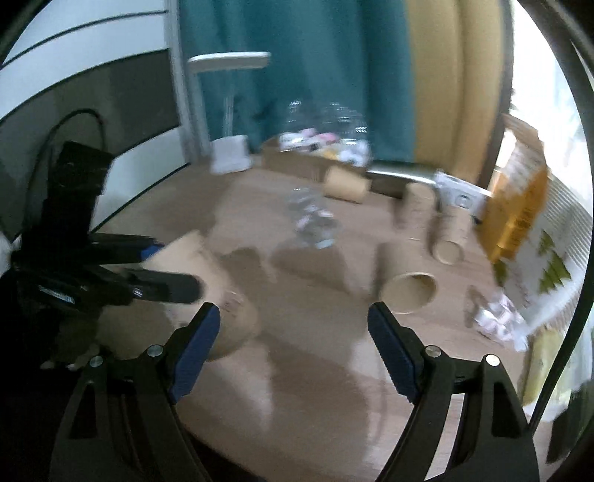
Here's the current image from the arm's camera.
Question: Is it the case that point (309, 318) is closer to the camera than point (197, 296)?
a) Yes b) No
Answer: b)

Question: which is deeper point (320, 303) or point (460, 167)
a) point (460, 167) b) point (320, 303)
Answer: a)

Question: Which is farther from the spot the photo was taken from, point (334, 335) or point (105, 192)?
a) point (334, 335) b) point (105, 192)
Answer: b)

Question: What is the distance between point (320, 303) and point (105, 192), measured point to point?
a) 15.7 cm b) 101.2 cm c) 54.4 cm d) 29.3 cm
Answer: c)

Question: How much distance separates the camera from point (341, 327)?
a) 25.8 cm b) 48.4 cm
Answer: a)

